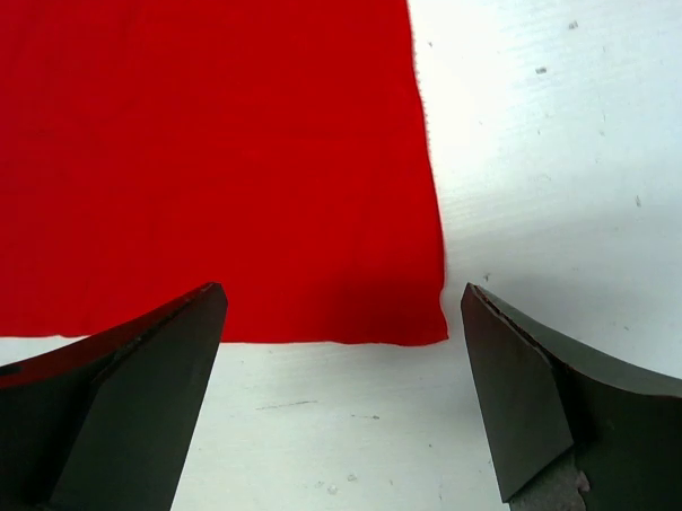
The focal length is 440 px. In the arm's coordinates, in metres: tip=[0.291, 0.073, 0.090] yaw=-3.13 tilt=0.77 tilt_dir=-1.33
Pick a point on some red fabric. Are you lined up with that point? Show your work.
Red fabric: at (207, 124)
Where the gripper would land if lowered straight down: (381, 258)
Gap right in the picture ≈ -0.093 m
Gap up in the picture ≈ 0.067 m
Picture right, in the arm's axes = (cos(yaw), sin(yaw)) = (cos(-3.13), sin(-3.13)) = (-1.000, -0.012)
Picture up, in the arm's axes = (-sin(yaw), cos(yaw)) = (0.012, -1.000)
Move = gap right × picture right + gap up × picture up = -0.093 × (-1.000, -0.012) + 0.067 × (0.012, -1.000) = (0.094, -0.066) m
Goal = tip + move = (0.291, 0.073) + (0.094, -0.066) = (0.385, 0.007) m
Length of the move = √(0.094² + (-0.066)²) = 0.115 m
Lined up (within 0.02 m)? 0.115 ≥ 0.02, so no
